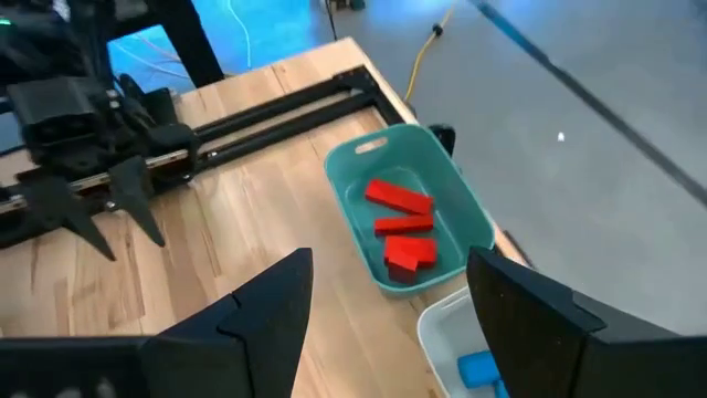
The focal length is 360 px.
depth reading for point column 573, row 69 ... 1.85 m
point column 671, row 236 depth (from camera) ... 1.37 m
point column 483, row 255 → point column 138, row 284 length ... 0.48 m
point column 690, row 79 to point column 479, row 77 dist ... 1.05 m
